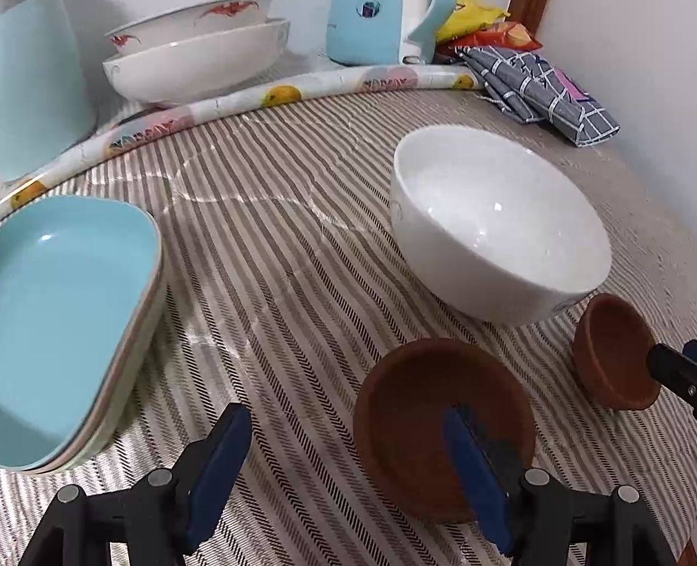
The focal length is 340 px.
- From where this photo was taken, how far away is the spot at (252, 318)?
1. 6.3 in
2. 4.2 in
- 1
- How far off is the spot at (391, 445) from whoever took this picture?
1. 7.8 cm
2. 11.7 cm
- 2
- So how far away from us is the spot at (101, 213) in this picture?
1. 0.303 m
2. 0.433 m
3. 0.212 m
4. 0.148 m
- 4
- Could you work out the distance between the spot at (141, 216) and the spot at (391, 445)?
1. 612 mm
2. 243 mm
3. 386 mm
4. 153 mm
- 4
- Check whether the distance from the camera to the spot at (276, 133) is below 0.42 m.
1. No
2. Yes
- 2
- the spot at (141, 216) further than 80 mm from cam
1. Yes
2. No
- 1
